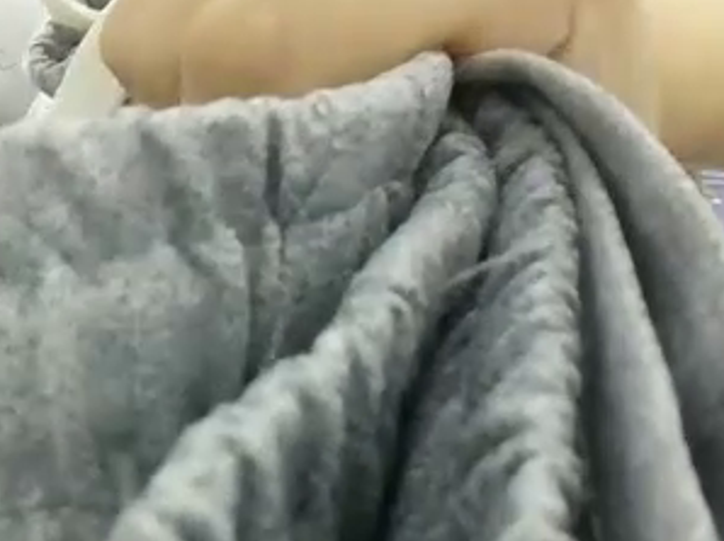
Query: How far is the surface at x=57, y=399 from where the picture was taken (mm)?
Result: approx. 73 mm
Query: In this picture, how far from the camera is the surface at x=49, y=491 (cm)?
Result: approx. 7.3 cm
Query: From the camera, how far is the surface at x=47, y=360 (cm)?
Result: approx. 7.3 cm
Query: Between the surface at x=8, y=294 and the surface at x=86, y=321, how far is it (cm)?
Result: approx. 0.8 cm
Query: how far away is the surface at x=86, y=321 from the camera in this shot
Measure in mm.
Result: approx. 74 mm
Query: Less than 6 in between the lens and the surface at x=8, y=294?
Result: yes
